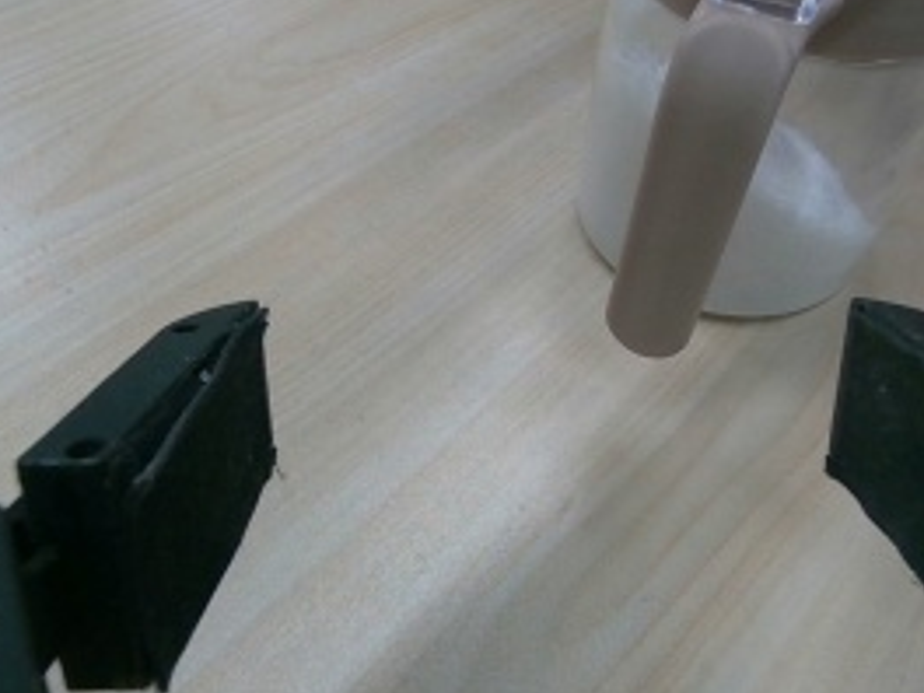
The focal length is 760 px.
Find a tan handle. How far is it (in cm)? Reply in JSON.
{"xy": [736, 50], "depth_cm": 11.2}
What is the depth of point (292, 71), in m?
0.255
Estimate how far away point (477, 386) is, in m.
0.175
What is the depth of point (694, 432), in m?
0.169
